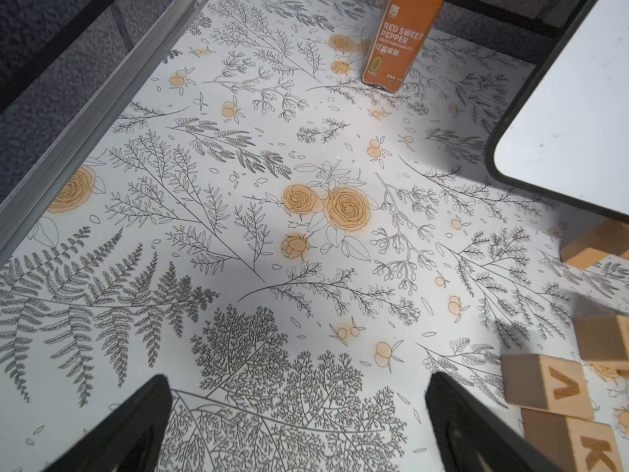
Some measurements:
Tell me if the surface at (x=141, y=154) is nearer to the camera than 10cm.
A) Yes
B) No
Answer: B
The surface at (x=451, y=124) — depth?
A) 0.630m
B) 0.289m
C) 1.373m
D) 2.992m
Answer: B
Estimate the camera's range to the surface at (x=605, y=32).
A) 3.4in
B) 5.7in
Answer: B
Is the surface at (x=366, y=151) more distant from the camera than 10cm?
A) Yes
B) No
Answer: A
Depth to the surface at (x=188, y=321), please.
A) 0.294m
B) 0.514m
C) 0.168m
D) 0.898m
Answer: C
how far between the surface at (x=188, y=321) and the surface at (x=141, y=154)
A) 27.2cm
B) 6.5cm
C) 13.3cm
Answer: C
